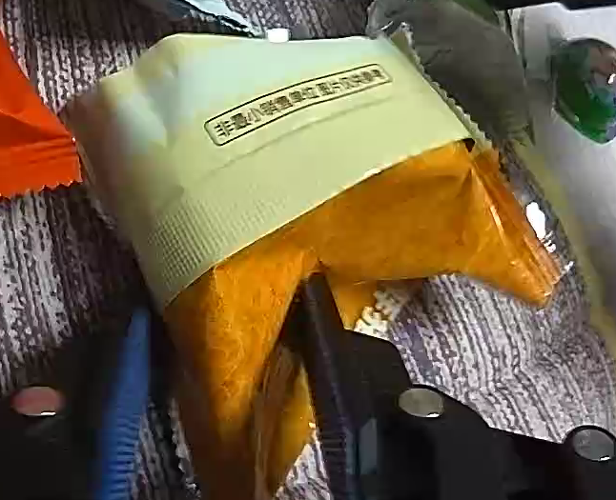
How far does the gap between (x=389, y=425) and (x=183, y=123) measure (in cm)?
6.4

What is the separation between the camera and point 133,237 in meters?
0.108

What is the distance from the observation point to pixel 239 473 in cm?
10.4

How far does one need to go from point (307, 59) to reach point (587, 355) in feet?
0.478

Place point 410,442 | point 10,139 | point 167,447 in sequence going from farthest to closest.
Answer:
1. point 167,447
2. point 10,139
3. point 410,442

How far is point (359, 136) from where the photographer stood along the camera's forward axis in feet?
0.359

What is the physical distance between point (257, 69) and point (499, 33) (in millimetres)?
91

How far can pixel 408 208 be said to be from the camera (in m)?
0.118

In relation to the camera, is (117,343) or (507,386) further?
(507,386)

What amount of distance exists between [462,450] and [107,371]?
0.177ft

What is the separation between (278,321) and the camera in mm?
108

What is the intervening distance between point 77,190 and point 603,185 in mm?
206

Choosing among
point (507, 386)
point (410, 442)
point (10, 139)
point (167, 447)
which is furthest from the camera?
point (507, 386)

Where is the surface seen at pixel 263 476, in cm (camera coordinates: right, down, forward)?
(-0.7, 4.5, 10.9)

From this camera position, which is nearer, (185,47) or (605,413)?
(185,47)

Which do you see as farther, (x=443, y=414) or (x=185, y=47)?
(x=185, y=47)

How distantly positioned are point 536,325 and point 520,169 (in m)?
0.059

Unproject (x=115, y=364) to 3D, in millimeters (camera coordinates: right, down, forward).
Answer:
(-30, 19, 89)

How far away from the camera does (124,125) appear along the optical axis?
105mm

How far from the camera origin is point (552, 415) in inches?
6.66

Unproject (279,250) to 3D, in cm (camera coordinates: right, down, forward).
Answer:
(-0.5, 0.0, 10.8)

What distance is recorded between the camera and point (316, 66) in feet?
0.373

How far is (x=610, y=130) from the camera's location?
233mm
